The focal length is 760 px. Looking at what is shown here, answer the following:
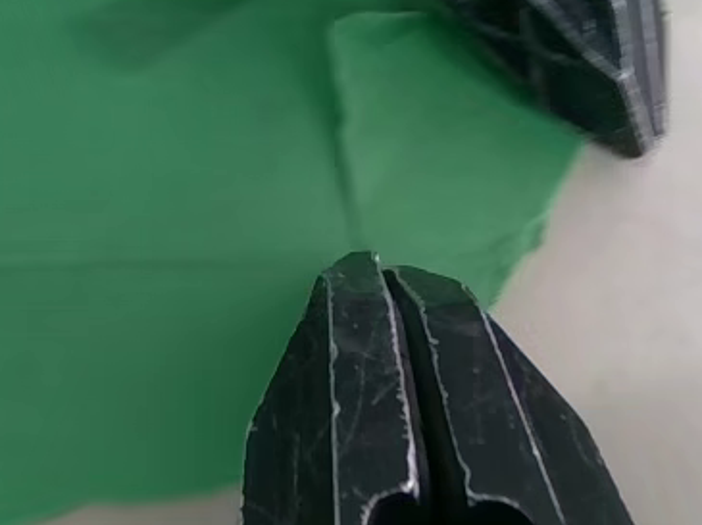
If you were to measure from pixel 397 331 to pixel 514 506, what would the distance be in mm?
20

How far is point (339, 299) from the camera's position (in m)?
0.08

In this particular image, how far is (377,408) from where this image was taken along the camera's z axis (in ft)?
0.21

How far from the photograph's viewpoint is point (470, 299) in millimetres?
80

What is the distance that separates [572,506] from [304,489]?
0.02 m

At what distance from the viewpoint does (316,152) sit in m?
0.12

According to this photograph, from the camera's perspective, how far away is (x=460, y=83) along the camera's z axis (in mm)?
126

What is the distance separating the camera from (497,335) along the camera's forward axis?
75 mm

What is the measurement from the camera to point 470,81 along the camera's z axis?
126mm

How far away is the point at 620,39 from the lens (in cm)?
11.0

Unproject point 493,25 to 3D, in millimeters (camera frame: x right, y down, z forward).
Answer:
(22, -37, 115)

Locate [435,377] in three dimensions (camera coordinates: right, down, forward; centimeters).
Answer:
(0.8, 1.0, 6.9)

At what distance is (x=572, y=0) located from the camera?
10.9cm

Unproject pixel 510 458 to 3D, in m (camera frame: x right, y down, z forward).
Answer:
(0.013, 0.016, 0.063)
